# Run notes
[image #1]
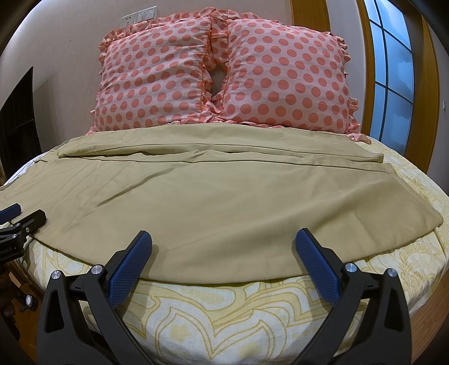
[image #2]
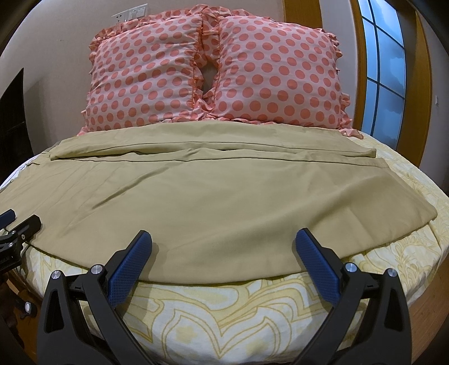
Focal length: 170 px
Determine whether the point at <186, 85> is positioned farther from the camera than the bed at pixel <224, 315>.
Yes
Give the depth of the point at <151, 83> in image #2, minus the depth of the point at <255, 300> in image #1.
12.5 inches
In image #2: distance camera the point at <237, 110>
Around 15.7 inches
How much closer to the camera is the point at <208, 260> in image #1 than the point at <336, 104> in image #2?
9.8 inches
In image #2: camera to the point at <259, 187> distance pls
Around 6.1 inches
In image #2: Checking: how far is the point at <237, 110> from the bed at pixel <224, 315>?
Around 16.2 inches
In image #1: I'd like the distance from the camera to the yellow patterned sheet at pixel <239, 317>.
Around 2.6 inches
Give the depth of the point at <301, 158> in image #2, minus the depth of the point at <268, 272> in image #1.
4.8 inches
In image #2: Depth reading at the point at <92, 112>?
Around 16.0 inches
